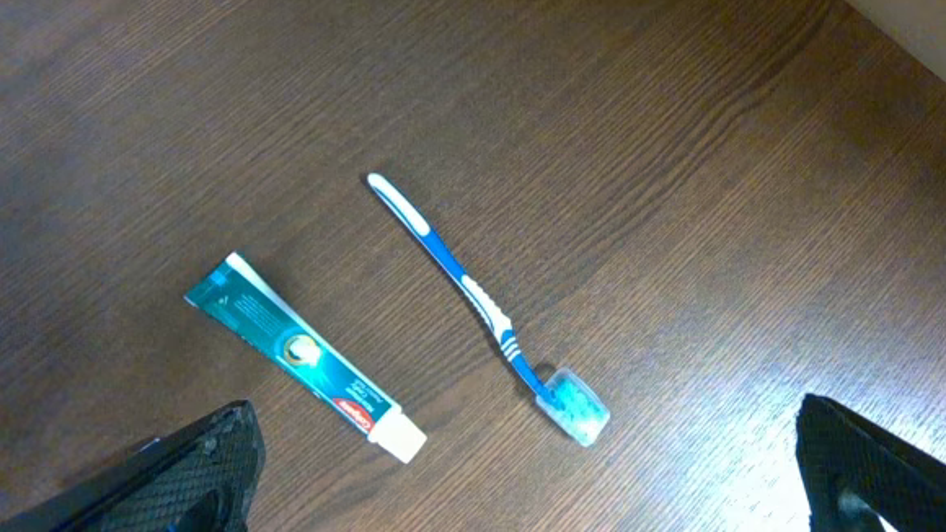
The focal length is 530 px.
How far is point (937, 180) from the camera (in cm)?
33.2
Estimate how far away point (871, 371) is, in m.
0.298
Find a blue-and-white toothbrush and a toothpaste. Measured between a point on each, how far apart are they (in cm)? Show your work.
Blue-and-white toothbrush: pixel (568, 400), depth ≈ 27.3 cm
Toothpaste: pixel (234, 294), depth ≈ 27.9 cm
Difference in the image plane ≈ 18.4 cm
Depth difference = 27.9 - 27.3 = 0.6 cm
Straight-line distance = √(difference in the image plane² + depth difference²) = √(18.4² + 0.6²) = 18.4 cm
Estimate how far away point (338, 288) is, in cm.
29.4
